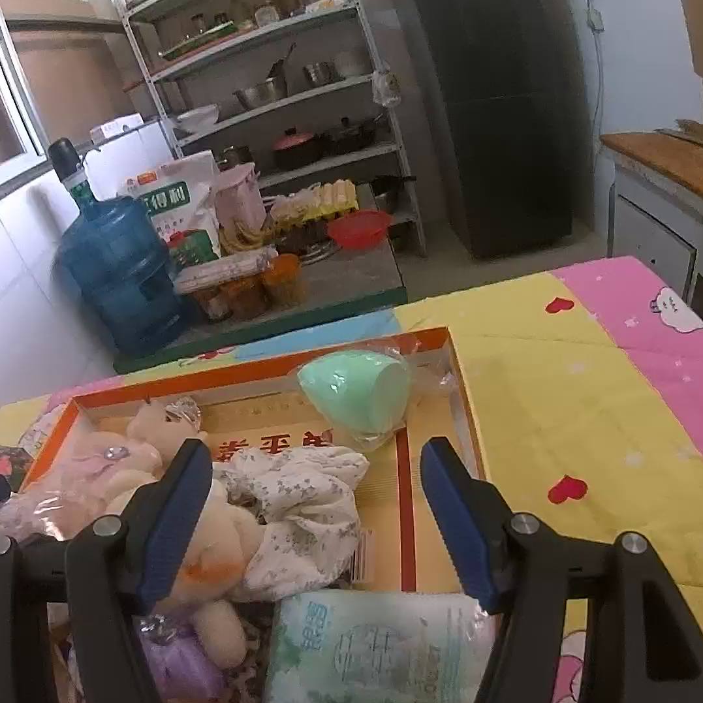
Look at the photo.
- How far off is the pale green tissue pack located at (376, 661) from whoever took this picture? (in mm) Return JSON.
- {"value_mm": 96}
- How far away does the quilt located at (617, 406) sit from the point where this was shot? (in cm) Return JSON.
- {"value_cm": 17.0}
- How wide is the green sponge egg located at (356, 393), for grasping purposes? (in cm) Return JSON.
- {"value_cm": 5.0}
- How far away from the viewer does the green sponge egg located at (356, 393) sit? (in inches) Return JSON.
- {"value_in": 7.5}
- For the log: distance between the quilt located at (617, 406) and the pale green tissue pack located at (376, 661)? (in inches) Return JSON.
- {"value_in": 6.9}
